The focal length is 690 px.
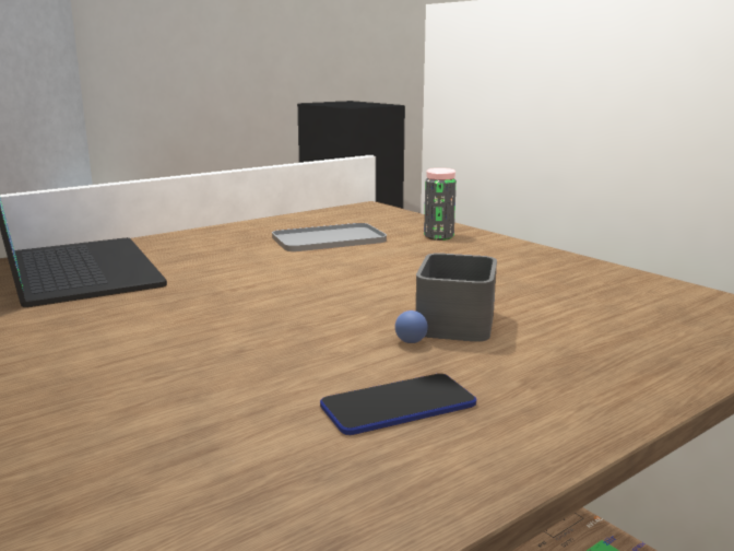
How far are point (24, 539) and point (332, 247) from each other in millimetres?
877

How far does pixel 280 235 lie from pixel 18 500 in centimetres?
89.7

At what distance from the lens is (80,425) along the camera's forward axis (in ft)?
2.295

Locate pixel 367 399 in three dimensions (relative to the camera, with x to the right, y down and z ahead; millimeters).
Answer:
(1, 132, 737)

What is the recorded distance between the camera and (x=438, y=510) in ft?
1.875

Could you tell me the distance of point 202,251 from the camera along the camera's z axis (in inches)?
52.00

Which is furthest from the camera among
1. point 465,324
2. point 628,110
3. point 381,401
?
point 628,110

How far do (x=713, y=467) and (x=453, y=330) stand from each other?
2.630 ft

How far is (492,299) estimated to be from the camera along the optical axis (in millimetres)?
903

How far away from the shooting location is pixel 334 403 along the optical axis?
728 mm

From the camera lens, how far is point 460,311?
89.9 cm

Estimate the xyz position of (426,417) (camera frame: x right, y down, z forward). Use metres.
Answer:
(0.061, 0.146, 0.714)

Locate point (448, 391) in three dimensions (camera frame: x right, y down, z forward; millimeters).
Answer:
(88, 126, 754)

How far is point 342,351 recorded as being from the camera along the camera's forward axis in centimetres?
87.7

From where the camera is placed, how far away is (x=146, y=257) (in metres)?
1.242

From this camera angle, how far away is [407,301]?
3.469ft

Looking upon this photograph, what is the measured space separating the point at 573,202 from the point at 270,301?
787mm

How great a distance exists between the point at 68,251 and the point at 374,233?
0.593 meters

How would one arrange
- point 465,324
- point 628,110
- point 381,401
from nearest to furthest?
point 381,401, point 465,324, point 628,110

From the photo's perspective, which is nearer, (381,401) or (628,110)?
(381,401)

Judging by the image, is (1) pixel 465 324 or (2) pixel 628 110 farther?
(2) pixel 628 110

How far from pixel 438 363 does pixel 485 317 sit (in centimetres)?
10.2
